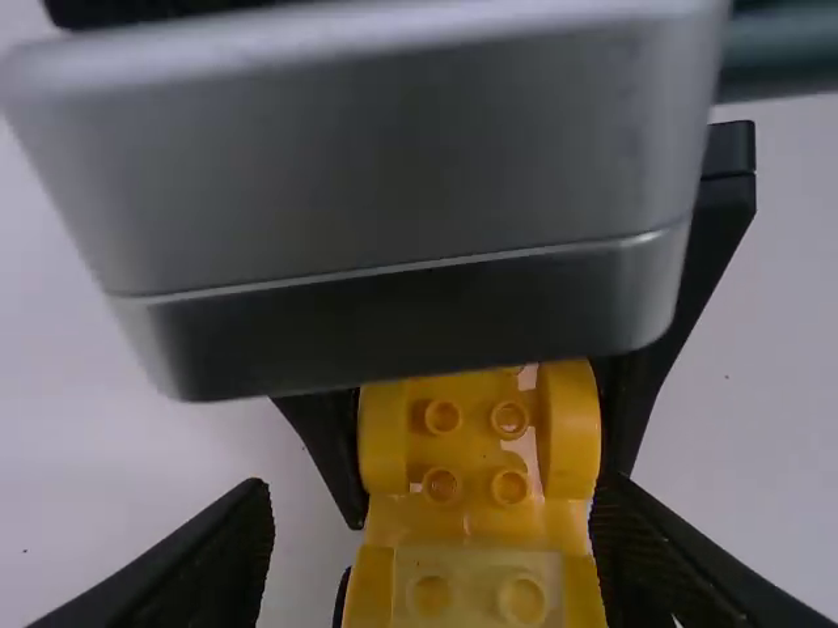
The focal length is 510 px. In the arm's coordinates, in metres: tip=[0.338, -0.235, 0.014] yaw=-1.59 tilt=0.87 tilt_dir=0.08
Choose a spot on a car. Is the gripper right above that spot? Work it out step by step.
Car: at (473, 518)
Going straight down, the gripper lands at: (443, 510)
Offset right in the picture: about 0.007 m
Offset up in the picture: about -0.002 m
Picture right, in the arm's axes = (cos(yaw), sin(yaw)) = (cos(-1.59), sin(-1.59)) = (-0.019, -1.000)
Picture up, in the arm's axes = (-sin(yaw), cos(yaw)) = (1.000, -0.019)
Move = offset right * picture right + offset up * picture up = 0.007 * (-0.019, -1.000) + (-0.002) * (1.000, -0.019) = (-0.002, -0.007) m
Goal = tip + move = (0.338, -0.235) + (-0.002, -0.007) = (0.336, -0.242) m
Length of the move = sqrt((-0.002)^2 + (-0.007)^2) = 0.007 m
Lined up (within 0.02 m)? 0.007 < 0.02, so yes
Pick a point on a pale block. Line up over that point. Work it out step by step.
Pale block: at (478, 589)
Going straight down, the gripper lands at: (443, 510)
Offset right in the picture: about 0.007 m
Offset up in the picture: about -0.015 m
Picture right, in the arm's axes = (cos(yaw), sin(yaw)) = (cos(-1.59), sin(-1.59)) = (-0.019, -1.000)
Picture up, in the arm's axes = (-sin(yaw), cos(yaw)) = (1.000, -0.019)
Move = offset right * picture right + offset up * picture up = 0.007 * (-0.019, -1.000) + (-0.015) * (1.000, -0.019) = (-0.015, -0.007) m
Goal = tip + move = (0.338, -0.235) + (-0.015, -0.007) = (0.323, -0.242) m
Length of the move = sqrt((-0.015)^2 + (-0.007)^2) = 0.017 m
Lined up to begin with (within 0.02 m)? 0.017 < 0.02, so yes
